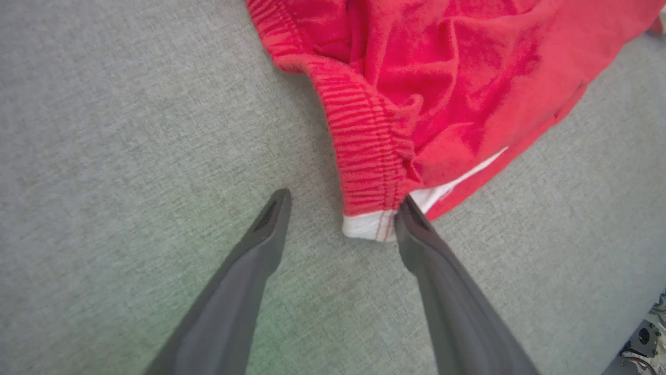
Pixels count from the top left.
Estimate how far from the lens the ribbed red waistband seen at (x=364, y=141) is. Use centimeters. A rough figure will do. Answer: 9 cm
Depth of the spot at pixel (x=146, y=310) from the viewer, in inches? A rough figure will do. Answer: 4 in
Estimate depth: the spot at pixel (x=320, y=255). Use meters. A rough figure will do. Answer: 0.10 m
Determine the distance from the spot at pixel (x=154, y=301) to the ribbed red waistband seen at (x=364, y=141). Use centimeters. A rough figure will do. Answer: 10 cm
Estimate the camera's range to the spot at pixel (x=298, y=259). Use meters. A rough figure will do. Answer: 0.10 m
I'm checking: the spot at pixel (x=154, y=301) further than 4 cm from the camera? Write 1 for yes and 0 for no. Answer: 1
